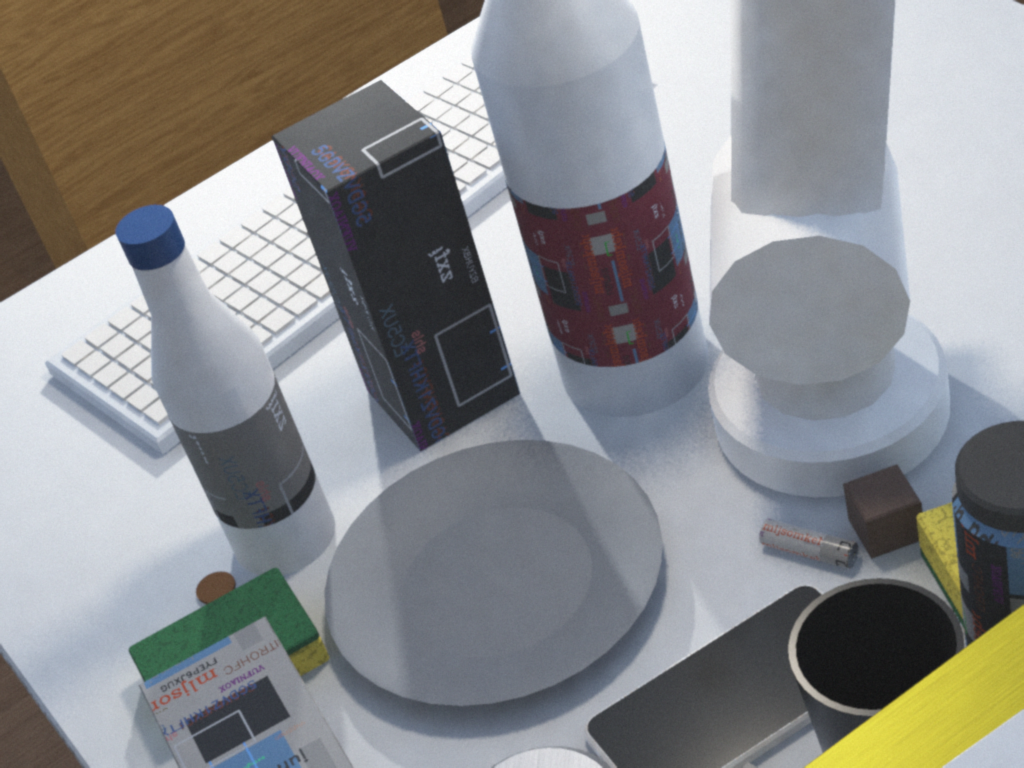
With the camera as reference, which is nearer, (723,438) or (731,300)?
(731,300)

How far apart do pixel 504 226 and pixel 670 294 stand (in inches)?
8.92

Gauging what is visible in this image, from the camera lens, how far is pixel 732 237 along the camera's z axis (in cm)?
93.9

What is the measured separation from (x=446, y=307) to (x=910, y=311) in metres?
0.271

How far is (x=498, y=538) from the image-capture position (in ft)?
3.436

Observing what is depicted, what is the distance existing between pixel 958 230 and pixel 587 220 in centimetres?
27.5

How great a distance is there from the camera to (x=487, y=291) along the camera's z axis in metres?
1.078

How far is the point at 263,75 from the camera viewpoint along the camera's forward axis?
2554 millimetres

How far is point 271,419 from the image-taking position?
1008 millimetres

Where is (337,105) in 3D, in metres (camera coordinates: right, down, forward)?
(-0.095, -0.152, 1.042)

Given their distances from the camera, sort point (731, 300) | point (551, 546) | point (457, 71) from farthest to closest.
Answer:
point (457, 71), point (551, 546), point (731, 300)

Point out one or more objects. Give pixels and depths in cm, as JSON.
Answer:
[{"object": "battery", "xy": [808, 543], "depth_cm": 98.4}, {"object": "bottle", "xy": [226, 405], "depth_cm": 98.3}]

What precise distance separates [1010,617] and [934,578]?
19.7cm

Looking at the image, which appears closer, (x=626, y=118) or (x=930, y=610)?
(x=930, y=610)

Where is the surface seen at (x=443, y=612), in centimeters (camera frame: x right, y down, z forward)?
(-3.6, 12.1, 101.7)

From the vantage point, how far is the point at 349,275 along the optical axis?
1.040m

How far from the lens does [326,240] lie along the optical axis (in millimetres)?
1046

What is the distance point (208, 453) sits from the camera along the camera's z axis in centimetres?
100.5
